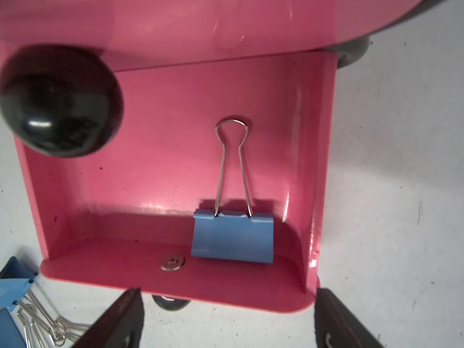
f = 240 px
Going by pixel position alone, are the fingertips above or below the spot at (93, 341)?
Above.
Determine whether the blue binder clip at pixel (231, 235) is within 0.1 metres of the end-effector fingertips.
Yep.
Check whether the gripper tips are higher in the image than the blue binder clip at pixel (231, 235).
Nope.
